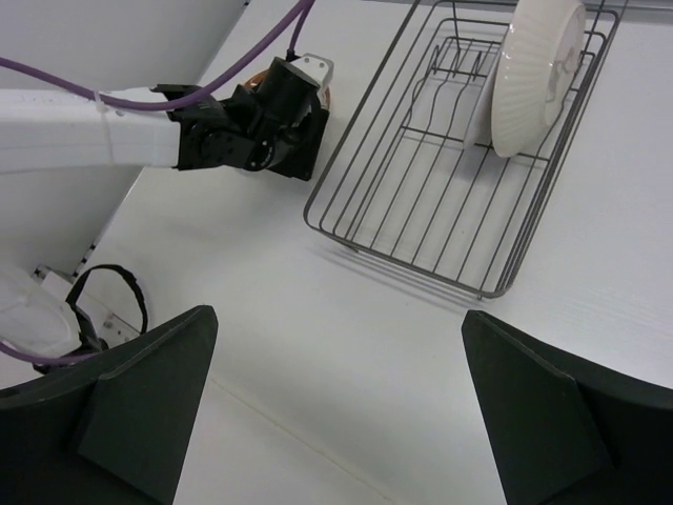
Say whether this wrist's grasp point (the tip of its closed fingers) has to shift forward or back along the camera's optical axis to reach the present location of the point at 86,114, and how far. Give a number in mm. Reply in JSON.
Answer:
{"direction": "forward", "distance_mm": 183}

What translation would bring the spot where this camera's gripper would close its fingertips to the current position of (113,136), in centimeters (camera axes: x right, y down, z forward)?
(-19.4, -12.5, 20.0)

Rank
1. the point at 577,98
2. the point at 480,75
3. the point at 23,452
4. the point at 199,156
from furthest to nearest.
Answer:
the point at 480,75, the point at 577,98, the point at 199,156, the point at 23,452

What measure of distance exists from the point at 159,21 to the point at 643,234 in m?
0.916

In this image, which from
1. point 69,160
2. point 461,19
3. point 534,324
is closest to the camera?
point 69,160

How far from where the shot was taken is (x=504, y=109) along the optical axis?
412mm

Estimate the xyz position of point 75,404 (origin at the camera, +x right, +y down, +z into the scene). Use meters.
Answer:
(-0.047, 0.026, 0.072)

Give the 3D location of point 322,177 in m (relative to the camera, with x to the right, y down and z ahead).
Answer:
(-0.030, -0.109, 0.565)

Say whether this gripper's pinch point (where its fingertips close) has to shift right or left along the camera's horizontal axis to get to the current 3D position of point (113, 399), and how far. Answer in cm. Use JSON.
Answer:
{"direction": "left", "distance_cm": 4.4}

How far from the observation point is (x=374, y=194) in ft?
1.949

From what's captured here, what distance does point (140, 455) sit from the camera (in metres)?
0.094

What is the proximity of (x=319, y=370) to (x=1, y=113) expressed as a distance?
409mm

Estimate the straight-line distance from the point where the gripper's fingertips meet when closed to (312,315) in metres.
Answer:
0.423

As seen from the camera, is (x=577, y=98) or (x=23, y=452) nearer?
(x=23, y=452)

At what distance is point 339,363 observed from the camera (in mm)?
531

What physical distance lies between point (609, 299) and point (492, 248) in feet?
0.450

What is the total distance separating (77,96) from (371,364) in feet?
1.347

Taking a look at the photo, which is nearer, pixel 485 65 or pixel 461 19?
pixel 485 65

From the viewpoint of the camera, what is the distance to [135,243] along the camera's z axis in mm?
727

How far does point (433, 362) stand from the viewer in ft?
1.619

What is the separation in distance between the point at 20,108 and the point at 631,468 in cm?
40.2

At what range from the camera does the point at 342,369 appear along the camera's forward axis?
52.6cm

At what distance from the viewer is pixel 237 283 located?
626 mm

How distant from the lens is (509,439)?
0.108m

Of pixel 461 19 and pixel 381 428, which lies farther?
pixel 461 19

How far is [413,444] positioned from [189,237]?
0.471 meters

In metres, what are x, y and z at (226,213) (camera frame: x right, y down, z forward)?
(-0.193, -0.073, 0.678)
